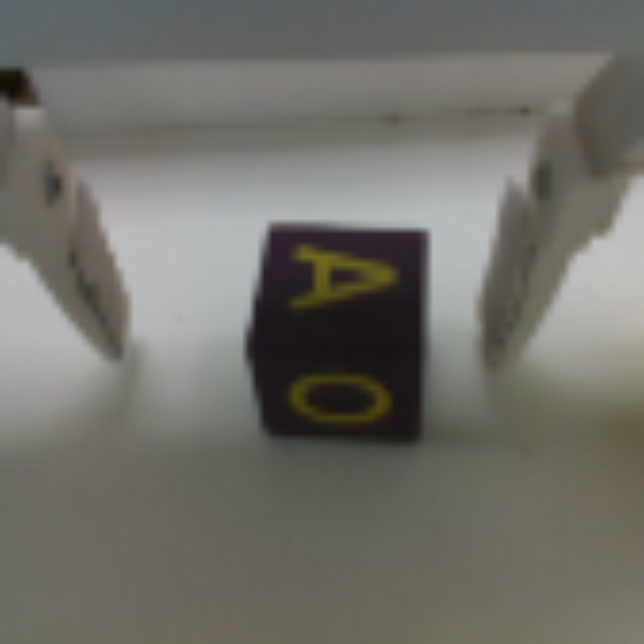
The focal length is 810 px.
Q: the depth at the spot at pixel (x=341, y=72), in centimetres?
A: 23.4 centimetres
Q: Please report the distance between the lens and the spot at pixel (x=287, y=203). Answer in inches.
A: 8.9 inches
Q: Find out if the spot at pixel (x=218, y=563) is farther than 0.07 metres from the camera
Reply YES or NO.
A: YES
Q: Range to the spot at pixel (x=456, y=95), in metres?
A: 0.241 metres
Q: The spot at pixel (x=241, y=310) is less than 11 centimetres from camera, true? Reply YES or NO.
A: NO
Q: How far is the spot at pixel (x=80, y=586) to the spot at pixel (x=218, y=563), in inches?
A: 1.1 inches
